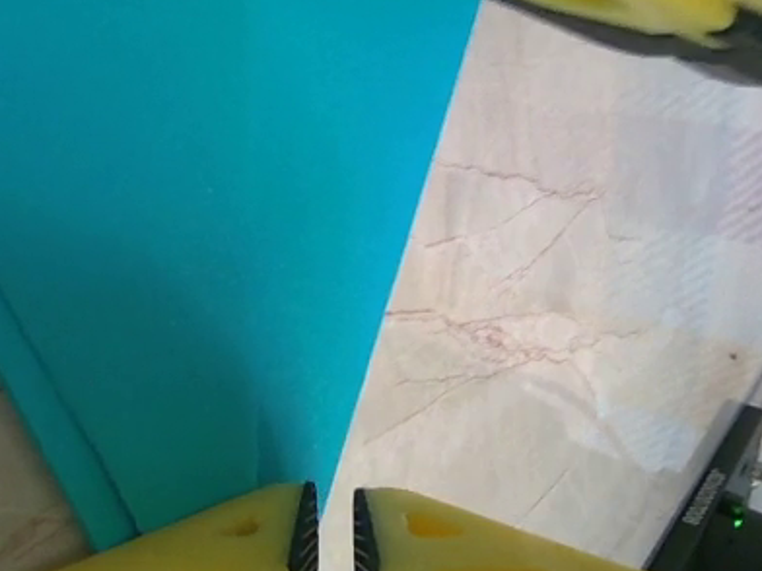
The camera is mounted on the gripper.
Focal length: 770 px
To line the gripper up with the teal-blue creased paper sheet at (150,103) in its own frame, it must move 53 millimeters up.
The off-center distance of the teal-blue creased paper sheet from the gripper centerline is 17 millimeters left.
The picture puts the teal-blue creased paper sheet at a depth of 69 millimeters.
